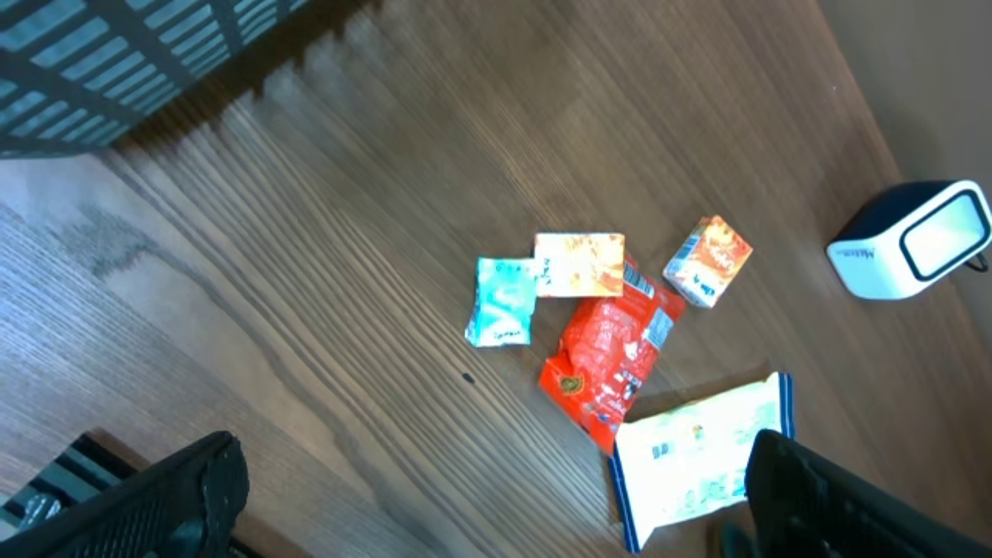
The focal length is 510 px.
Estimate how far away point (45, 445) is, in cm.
33.9
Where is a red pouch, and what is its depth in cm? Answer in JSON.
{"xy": [597, 371], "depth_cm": 43.0}
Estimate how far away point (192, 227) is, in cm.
35.2
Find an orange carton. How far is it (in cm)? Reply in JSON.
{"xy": [704, 265], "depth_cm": 46.6}
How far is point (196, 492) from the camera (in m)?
0.080
